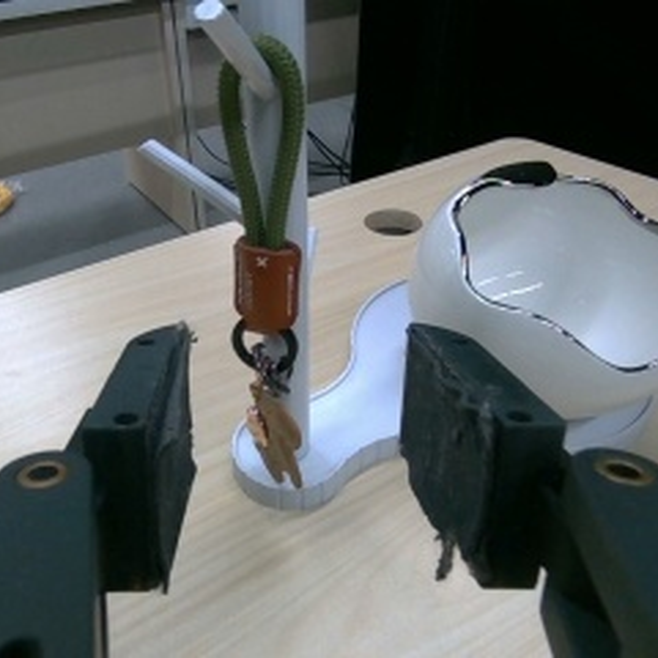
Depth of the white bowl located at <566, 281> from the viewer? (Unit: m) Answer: 0.336 metres.
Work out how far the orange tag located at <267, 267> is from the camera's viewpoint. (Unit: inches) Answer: 8.2 inches.
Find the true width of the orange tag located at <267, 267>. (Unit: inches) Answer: 0.9 inches.
